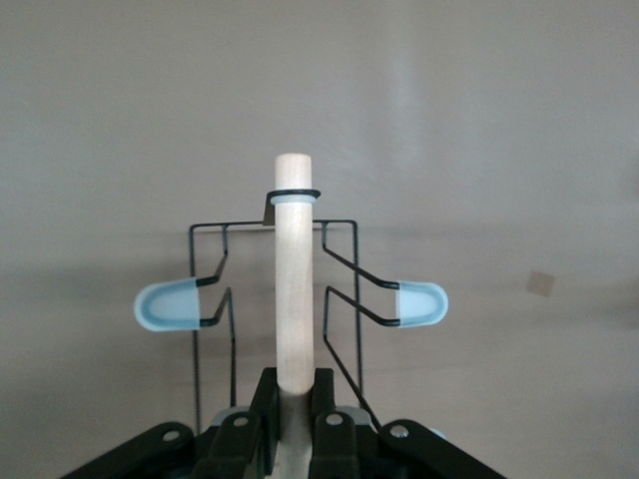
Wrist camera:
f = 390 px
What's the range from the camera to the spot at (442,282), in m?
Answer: 0.398 metres
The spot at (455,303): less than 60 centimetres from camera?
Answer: yes
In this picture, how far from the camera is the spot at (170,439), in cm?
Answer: 10.7 centimetres
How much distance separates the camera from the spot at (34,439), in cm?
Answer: 35.7 centimetres
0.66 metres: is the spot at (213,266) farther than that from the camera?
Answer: no
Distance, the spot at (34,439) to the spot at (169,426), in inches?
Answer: 14.0 inches
